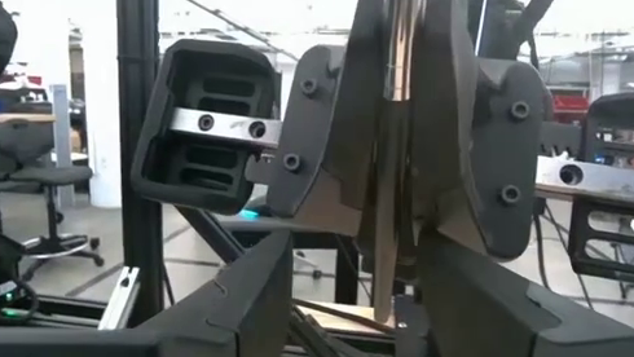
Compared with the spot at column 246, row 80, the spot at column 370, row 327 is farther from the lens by 39.0 centimeters.
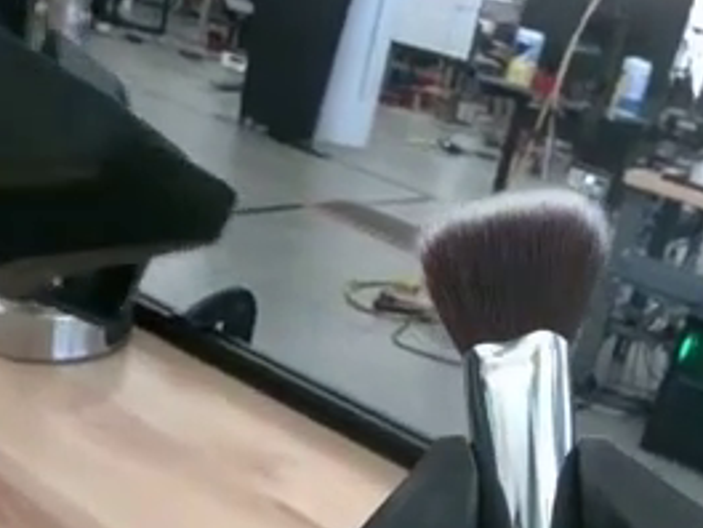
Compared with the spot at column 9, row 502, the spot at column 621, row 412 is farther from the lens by 260.5 centimeters.
